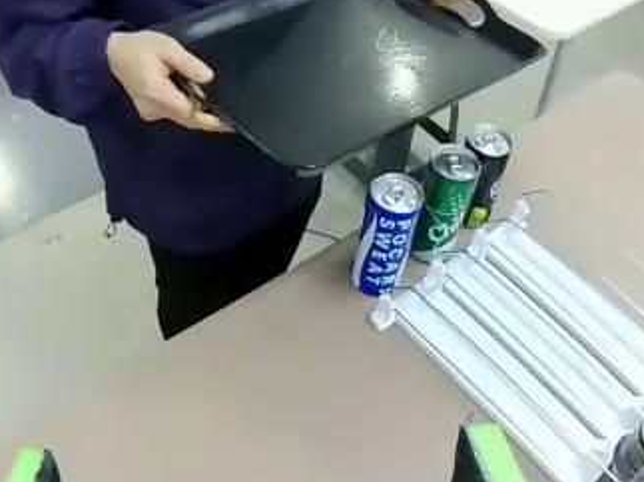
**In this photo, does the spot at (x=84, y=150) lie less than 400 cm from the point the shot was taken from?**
yes

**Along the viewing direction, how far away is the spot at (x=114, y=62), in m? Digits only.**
0.649

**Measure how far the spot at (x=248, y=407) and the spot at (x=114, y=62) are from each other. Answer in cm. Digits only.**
34.9

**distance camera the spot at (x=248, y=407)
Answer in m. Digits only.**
0.661

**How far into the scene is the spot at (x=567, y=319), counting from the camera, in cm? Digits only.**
76.5

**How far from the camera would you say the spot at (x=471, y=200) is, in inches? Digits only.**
32.2

